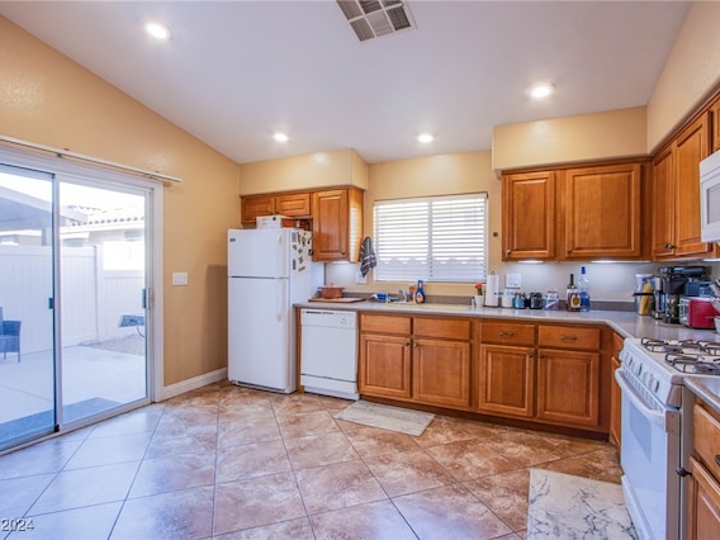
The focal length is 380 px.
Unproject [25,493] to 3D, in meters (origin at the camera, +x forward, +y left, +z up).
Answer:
(2.18, 1.89, -1.27)

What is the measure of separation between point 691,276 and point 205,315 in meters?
4.29

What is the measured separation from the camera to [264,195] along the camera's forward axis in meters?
4.44

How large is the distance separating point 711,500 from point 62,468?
3291mm

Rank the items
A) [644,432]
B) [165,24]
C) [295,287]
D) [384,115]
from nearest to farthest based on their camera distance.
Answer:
[644,432], [165,24], [384,115], [295,287]

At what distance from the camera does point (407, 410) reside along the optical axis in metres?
3.39

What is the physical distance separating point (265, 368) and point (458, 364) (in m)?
1.94

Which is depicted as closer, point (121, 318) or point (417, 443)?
point (417, 443)

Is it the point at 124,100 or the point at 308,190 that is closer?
the point at 124,100

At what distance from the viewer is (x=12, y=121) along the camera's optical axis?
2.62m

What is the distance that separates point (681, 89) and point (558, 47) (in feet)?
2.44

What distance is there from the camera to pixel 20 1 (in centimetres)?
245

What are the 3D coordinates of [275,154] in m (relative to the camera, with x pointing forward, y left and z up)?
(4.20, 0.93, 1.28)

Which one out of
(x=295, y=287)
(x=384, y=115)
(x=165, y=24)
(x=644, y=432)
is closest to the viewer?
(x=644, y=432)

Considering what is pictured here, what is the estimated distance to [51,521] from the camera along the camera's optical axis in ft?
6.39

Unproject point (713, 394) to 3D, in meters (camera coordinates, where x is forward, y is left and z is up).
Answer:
(1.11, -1.06, -0.38)

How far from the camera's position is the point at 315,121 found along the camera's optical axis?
3.48 metres

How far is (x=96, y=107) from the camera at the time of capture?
3.12 metres

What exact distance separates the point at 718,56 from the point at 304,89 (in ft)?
8.38

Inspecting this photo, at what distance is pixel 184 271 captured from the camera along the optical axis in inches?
154

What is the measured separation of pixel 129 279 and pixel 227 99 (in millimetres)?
1845

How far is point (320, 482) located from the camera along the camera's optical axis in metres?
2.28

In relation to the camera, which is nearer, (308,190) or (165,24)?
(165,24)
